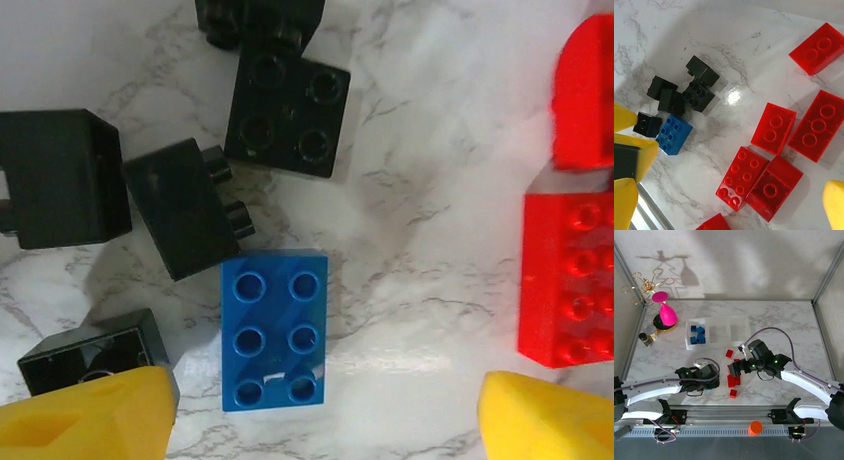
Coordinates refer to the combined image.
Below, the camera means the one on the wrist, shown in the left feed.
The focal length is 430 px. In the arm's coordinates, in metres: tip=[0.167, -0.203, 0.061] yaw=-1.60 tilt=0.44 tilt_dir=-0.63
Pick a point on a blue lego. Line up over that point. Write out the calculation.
Blue lego: pixel (274, 331)
Going straight down, the gripper lands at: (298, 342)
Gap right in the image ≈ -0.006 m
Gap up in the image ≈ 0.004 m
Image right, in the arm's axes = (cos(yaw), sin(yaw)) = (cos(-1.60), sin(-1.60)) = (-0.029, -1.000)
Image up, in the arm's axes = (-sin(yaw), cos(yaw)) = (1.000, -0.029)
Move = gap right × image right + gap up × image up = -0.006 × (-0.029, -1.000) + 0.004 × (1.000, -0.029) = (0.004, 0.006) m
Goal = tip + move = (0.167, -0.203) + (0.004, 0.006) = (0.171, -0.197) m
Distance to move = √(0.004² + 0.006²) = 0.007 m
Lined up already (within 0.02 m)? 0.007 < 0.02, so yes
